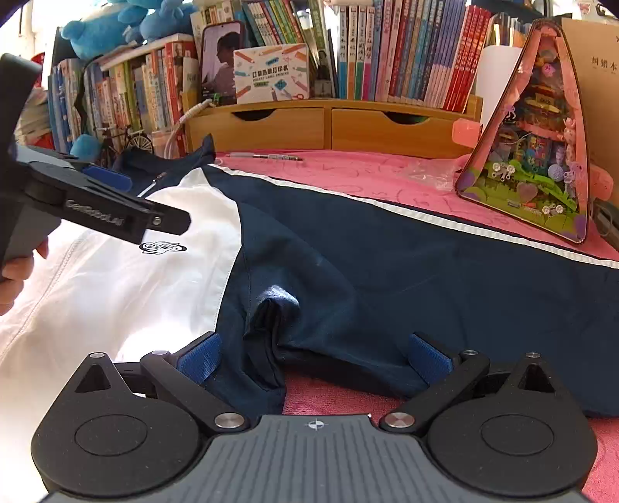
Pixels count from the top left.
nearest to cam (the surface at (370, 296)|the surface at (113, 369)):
the surface at (113, 369)
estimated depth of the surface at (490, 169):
281 mm
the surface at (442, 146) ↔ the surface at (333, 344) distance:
409 mm
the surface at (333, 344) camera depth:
130 mm
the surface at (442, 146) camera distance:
406 mm
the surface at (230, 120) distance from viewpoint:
419 mm
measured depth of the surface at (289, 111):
407 mm
